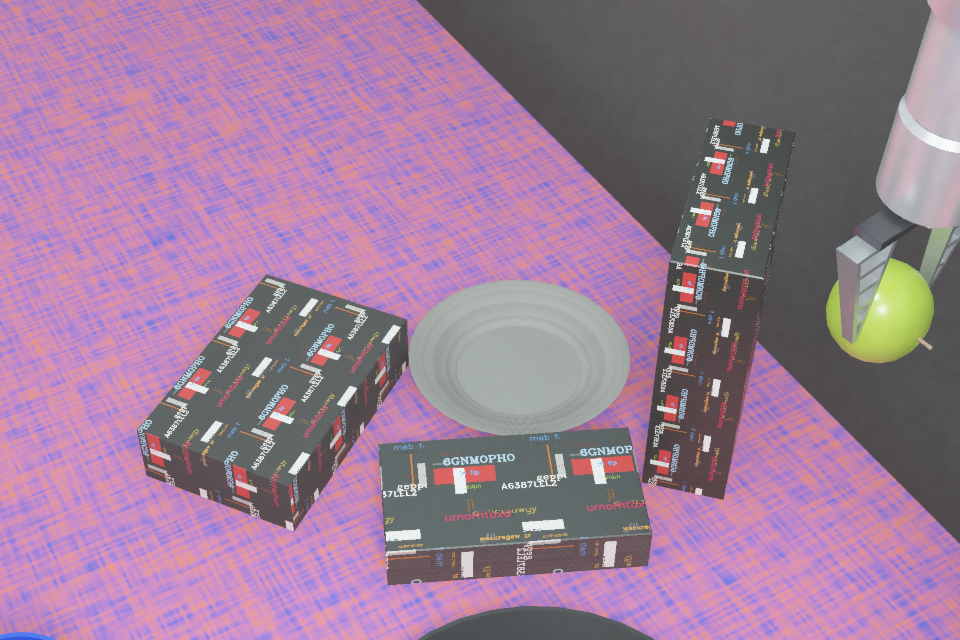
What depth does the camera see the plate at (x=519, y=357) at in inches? approx. 46.8 inches
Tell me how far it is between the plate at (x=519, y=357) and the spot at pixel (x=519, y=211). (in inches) approx. 7.1 inches
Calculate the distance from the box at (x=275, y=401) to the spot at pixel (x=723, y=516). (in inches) approx. 12.8 inches
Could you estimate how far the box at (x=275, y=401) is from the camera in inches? approx. 42.9 inches
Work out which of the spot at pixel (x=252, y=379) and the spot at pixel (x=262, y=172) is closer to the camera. the spot at pixel (x=252, y=379)
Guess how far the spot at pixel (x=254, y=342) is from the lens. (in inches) approx. 44.6 inches
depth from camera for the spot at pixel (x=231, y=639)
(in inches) approx. 39.6 inches
